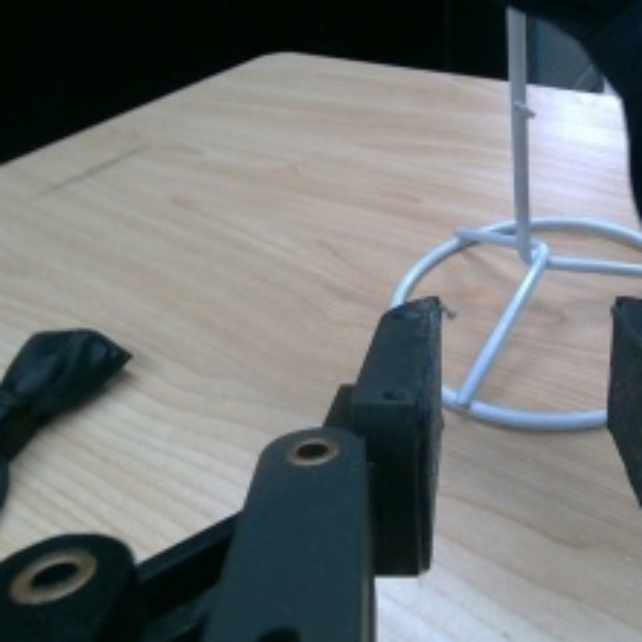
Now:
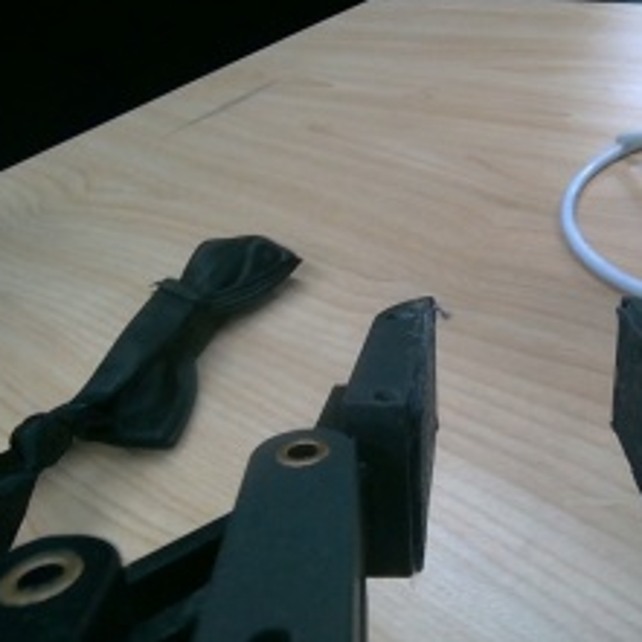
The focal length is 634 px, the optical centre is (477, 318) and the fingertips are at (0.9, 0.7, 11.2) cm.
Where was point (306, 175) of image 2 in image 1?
[159, 255]
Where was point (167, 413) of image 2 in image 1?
out of view
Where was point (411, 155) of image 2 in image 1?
[265, 237]
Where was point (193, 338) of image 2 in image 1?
[7, 441]
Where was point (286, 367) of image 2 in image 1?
[101, 470]
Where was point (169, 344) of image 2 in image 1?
out of view
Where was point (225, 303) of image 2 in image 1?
[48, 402]
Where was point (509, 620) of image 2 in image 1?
out of view
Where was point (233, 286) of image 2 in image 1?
[58, 384]
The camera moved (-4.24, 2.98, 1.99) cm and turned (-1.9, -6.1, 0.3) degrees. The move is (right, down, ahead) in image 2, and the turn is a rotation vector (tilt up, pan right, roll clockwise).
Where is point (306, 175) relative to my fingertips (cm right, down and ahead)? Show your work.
Match in image 1: (159, 255)
Lens distortion: small
Corrected for the turn = (159, 255) rotated by (1.9, 6.1, -0.3) degrees = (238, 238)
Parallax in x = 238 - 306 = -68 px
Pixels from centre = 238 - 477 = -239 px
Depth = (focal length * move right - pixels from centre * move ahead) / parallax = (634 * (-4.24) - (-239) * 1.99) / (-68) = (-2688.16 - (-475.61)) / (-68) = -2212.55 / (-68) = 32.5 cm
Right of the camera = (x - centre x) * depth / focal length = (306 - 477) * 32.5 / 634 = -8.8 cm
Down from the camera = (y - centre y) * depth / focal length = (175 - 318) * 32.5 / 634 = -7.3 cm
From the fingertips = (right, down, depth) - fingertips = (-8.8, -7.3, 32.5) - (0.9, 0.7, 11.2) = (-9.7, -8.0, 21.3) cm
Would closing now pinch that exact spot? no
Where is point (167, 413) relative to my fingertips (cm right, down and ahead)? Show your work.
Match in image 1: out of view, so can't triangulate
Depth by eye: about 19.6 cm
Right of the camera = (x - centre x) * depth / focal length = (167 - 477) * 19.6 / 634 = -9.6 cm
Down from the camera = (y - centre y) * depth / focal length = (413 - 318) * 19.6 / 634 = 2.9 cm
From the fingertips = (right, down, depth) - fingertips = (-9.6, 2.9, 19.6) - (0.9, 0.7, 11.2) = (-10.5, 2.2, 8.4) cm
Would closing now pinch that exact spot? no
